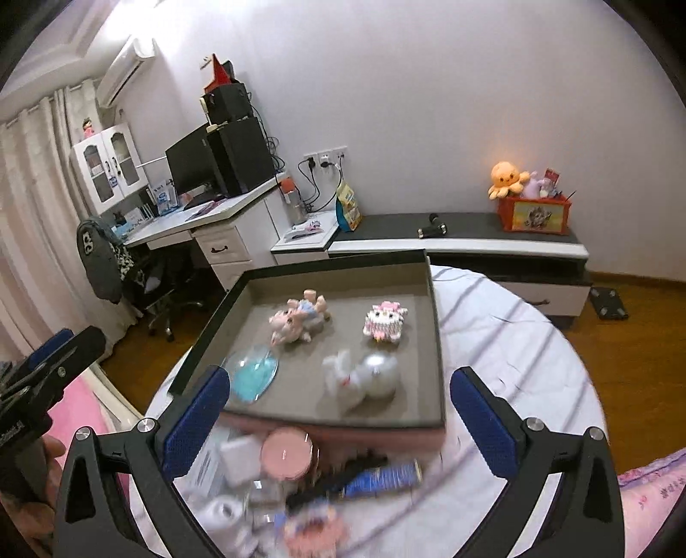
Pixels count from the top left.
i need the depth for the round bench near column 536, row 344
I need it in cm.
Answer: 23.0 cm
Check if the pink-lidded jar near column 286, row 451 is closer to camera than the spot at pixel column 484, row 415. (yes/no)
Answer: No
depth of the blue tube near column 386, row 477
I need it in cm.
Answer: 17.4 cm
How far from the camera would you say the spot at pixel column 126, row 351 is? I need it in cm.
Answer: 168.3 cm
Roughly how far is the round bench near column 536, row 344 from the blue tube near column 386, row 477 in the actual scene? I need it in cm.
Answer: 21.2 cm
